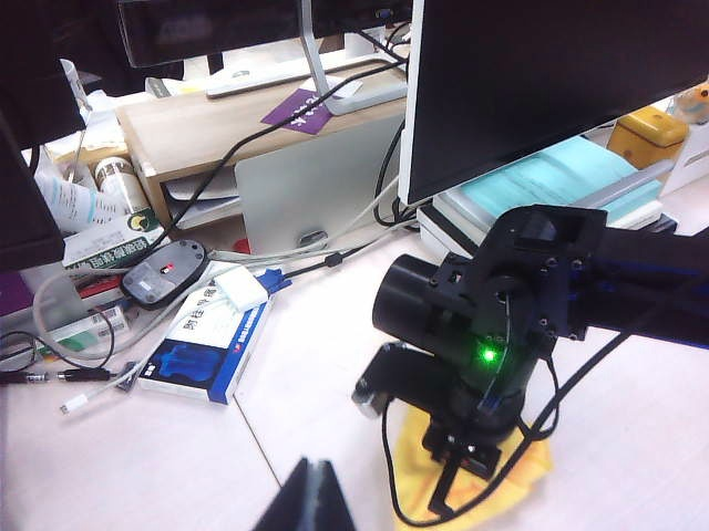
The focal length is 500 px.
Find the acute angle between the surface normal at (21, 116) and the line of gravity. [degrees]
87°
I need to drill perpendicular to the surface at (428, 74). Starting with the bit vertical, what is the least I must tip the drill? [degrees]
90°
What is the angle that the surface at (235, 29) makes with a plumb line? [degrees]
0°
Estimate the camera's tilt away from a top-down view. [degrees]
47°
